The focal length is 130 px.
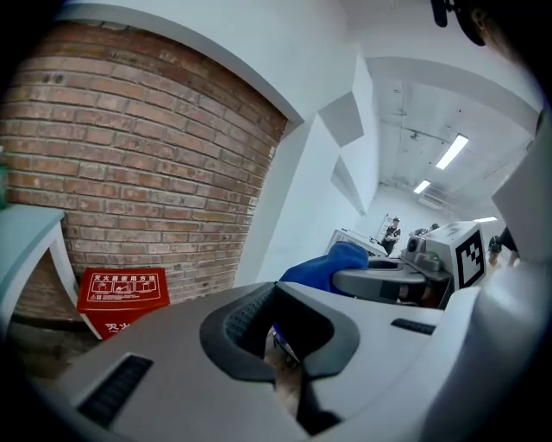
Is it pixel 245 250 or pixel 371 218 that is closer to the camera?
pixel 245 250

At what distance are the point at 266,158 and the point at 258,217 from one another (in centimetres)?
35.4

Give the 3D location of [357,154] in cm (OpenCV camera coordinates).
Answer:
(96.8, -78.7, 128.9)

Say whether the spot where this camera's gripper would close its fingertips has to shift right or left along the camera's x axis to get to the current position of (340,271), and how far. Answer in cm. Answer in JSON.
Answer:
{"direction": "right", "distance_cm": 6.5}

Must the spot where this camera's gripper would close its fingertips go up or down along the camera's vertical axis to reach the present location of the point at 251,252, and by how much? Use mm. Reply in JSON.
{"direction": "down", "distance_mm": 150}

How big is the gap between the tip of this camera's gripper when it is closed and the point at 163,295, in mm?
555

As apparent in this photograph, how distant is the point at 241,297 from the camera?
0.260 feet

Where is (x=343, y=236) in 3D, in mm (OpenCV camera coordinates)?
(1404, 334, 2483)

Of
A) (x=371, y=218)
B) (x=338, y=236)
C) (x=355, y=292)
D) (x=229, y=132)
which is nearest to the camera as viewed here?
(x=355, y=292)

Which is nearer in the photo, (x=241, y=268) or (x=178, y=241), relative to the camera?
(x=178, y=241)

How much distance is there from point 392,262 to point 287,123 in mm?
854

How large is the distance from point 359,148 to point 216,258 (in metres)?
1.82

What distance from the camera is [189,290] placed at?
0.67 m

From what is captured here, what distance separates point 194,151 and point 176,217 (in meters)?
0.30

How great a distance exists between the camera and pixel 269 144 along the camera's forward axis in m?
0.68

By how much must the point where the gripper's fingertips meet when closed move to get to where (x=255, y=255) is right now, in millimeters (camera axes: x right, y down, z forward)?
(-129, 159, 672)

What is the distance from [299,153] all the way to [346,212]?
250.9cm

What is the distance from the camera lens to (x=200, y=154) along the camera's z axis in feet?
1.53

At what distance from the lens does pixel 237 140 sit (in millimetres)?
548

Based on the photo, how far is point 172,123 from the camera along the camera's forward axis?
13.38 inches

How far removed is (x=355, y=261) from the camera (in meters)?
0.13

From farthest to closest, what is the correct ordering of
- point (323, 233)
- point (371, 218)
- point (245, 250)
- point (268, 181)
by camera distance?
point (371, 218) > point (323, 233) > point (245, 250) > point (268, 181)

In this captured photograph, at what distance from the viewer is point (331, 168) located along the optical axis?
0.87 m

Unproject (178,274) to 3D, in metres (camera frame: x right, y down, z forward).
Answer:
(-0.531, 0.299, 0.592)

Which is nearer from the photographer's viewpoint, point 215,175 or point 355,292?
point 355,292

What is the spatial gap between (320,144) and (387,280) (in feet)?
2.58

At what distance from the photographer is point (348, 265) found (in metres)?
0.13
